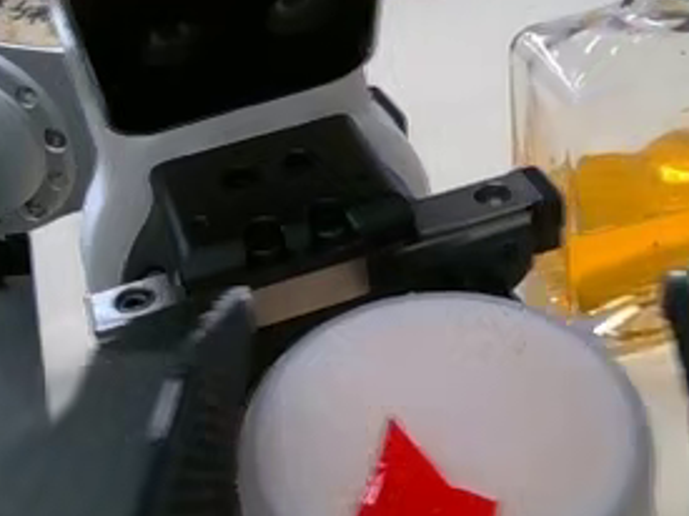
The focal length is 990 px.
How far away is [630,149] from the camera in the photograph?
0.329 metres

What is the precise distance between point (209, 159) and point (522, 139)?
0.717ft

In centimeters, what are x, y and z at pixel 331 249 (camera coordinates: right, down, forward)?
(-0.2, -0.1, 14.0)

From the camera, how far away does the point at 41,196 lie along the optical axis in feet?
0.805

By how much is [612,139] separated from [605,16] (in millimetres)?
42

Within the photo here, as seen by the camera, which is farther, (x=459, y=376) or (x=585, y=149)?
(x=585, y=149)

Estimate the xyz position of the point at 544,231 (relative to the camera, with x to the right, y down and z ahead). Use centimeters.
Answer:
(3.1, -0.4, 14.9)

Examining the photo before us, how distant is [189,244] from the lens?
14.3 centimetres

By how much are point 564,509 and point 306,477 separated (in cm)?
2.2

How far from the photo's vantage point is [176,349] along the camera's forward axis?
3.62 inches

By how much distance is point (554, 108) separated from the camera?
0.330 m

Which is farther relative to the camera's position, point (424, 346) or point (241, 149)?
point (241, 149)

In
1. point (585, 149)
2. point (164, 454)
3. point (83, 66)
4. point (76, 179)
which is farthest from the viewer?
point (585, 149)

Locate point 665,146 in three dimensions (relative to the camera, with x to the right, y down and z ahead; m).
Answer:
(0.109, -0.038, 0.329)

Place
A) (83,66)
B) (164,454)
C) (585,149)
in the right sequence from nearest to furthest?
(164,454) < (83,66) < (585,149)

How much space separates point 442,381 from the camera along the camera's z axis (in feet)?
0.307

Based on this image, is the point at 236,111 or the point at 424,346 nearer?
the point at 424,346

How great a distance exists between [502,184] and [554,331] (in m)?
0.057

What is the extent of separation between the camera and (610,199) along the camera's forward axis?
336 mm

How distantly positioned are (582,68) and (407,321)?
0.247 meters

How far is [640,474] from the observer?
0.086m

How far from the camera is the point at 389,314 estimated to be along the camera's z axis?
10.1 centimetres

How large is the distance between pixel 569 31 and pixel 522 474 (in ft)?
0.889
